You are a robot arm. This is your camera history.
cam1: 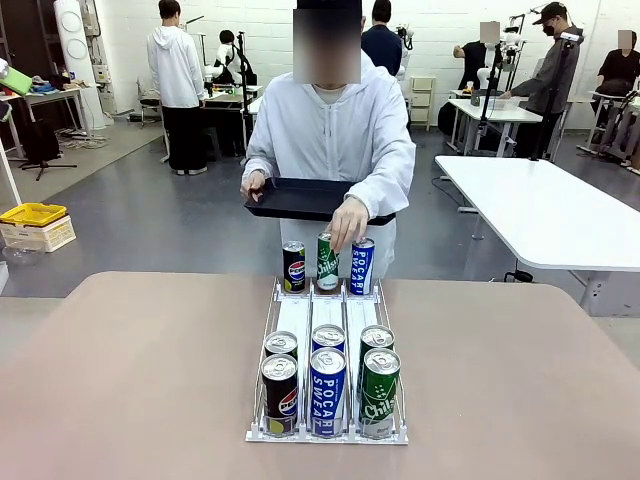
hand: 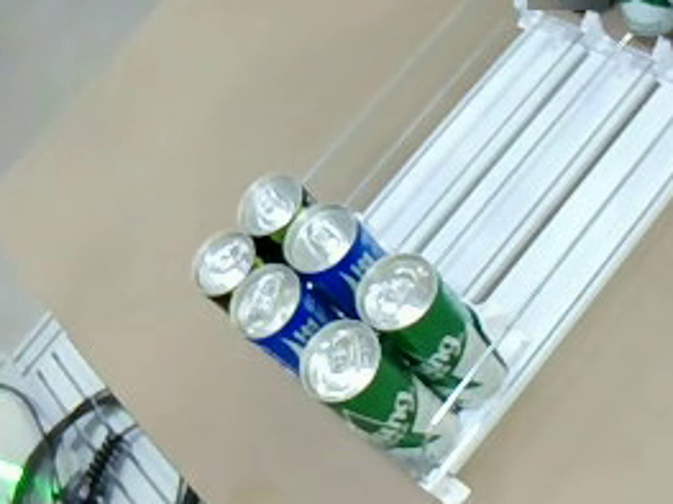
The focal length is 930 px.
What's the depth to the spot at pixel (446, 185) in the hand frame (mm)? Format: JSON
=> {"result_mm": 745}
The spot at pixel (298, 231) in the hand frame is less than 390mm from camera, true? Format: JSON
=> {"result": false}
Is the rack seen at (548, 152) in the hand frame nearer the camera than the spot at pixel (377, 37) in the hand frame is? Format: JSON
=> {"result": true}
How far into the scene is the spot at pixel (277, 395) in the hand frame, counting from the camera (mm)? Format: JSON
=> {"result_mm": 730}
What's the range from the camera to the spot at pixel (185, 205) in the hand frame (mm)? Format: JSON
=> {"result_mm": 895}
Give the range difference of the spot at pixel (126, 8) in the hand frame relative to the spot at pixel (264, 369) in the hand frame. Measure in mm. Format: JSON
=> {"result_mm": 2123}
